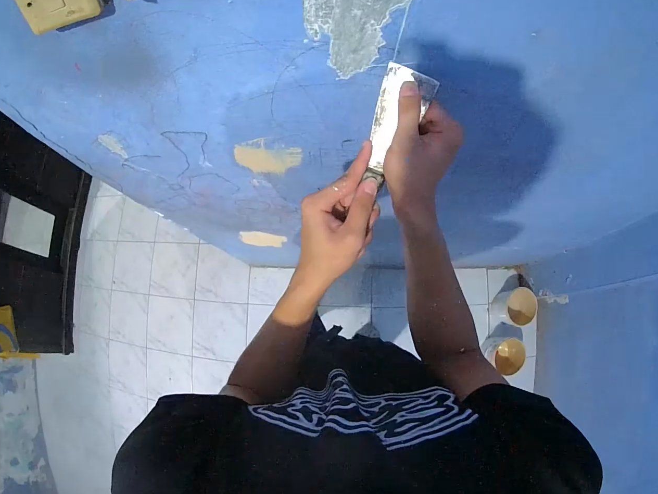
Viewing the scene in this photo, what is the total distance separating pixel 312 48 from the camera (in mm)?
248

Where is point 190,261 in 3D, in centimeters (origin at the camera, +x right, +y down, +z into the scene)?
(-78.1, 8.9, 169.5)

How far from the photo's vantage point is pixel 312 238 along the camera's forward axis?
30.9cm

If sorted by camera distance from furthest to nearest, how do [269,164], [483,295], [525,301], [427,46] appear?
[483,295], [525,301], [269,164], [427,46]

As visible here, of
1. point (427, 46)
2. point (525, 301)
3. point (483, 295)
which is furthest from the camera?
point (483, 295)

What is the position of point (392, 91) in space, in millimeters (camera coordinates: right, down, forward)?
(61, -147, 275)

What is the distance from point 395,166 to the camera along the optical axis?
282mm

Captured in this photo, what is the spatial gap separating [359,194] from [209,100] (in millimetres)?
201

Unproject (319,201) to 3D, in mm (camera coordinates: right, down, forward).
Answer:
(-9, -44, 305)

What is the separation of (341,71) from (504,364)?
151.9 cm

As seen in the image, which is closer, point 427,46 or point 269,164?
point 427,46

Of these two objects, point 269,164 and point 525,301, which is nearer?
point 269,164

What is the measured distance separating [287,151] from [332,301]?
3.881ft

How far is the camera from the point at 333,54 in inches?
10.10

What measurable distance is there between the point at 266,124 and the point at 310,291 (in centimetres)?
21.3

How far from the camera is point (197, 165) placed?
0.48 metres

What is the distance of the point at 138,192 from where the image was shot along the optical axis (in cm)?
59.6

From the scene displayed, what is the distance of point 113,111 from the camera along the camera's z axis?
0.32 metres

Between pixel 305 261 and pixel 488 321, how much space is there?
4.980ft

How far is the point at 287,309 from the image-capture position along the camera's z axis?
35.4cm

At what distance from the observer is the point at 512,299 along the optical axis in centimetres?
138.9

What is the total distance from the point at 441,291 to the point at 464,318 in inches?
2.52
